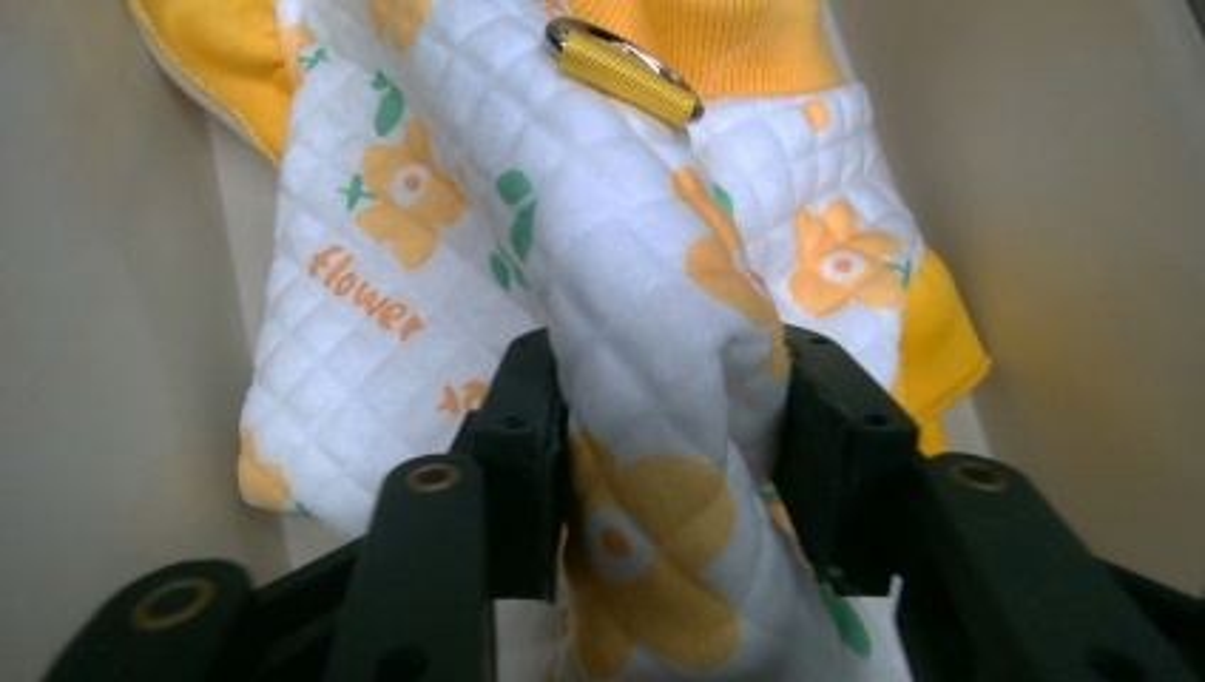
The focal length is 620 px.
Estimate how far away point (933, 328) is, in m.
0.141
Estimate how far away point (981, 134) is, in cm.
13.7
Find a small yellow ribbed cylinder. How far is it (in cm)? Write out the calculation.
Pixel: (595, 63)
Endpoints: (563, 45), (698, 113)
Size in pixels = √((698 - 563)² + (113 - 45)²) = 151 px
True size ≈ 1.8 cm
Distance = focal length · true size / size in pixels = 620 · 1.8 / 151 = 7.4 cm
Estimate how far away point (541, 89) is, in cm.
7.2
